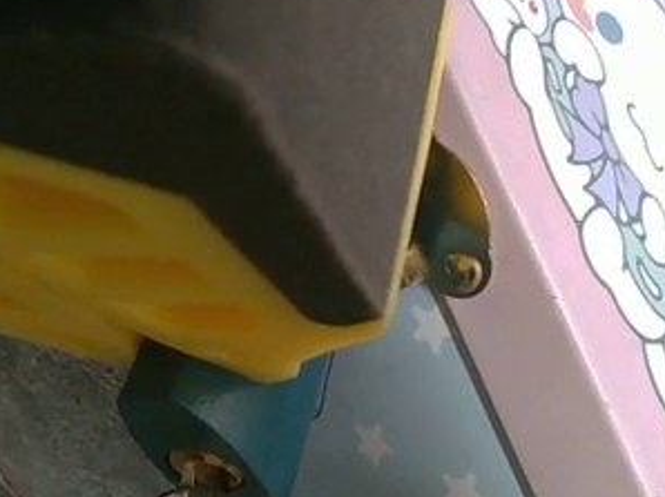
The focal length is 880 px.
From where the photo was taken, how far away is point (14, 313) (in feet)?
0.221

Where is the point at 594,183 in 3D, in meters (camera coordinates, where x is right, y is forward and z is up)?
(0.034, 0.115, 0.008)

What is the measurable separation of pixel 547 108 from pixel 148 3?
0.293ft

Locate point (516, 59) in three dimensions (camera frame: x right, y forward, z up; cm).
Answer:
(2.3, 11.2, 2.4)

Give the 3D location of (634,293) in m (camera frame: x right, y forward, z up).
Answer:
(0.038, 0.112, -0.006)

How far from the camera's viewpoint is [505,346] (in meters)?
0.105

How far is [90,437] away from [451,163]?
7.8cm

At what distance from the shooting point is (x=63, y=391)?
0.447 ft

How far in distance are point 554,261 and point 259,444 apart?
0.042 metres

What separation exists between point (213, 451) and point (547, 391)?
4.3cm

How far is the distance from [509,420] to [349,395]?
0.082 feet

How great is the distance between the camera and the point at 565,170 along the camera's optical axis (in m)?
0.111

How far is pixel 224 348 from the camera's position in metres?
0.068

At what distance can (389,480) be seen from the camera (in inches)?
4.88

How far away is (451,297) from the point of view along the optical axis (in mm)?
107

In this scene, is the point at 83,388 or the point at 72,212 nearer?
the point at 72,212

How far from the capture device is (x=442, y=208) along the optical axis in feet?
0.303

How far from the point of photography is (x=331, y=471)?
132mm
